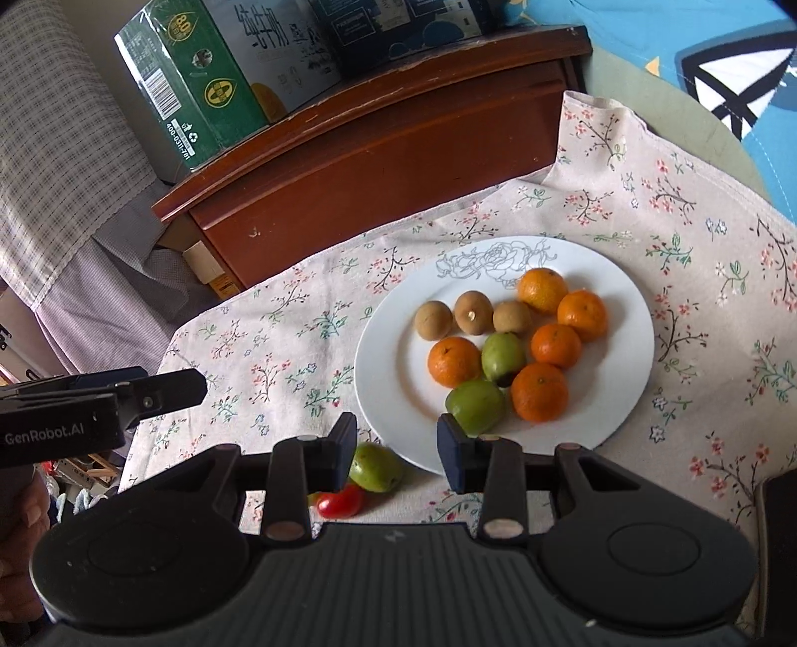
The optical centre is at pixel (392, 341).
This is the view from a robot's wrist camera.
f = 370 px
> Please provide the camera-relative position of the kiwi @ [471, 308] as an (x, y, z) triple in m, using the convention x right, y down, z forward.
(0.052, -0.017, 0.239)
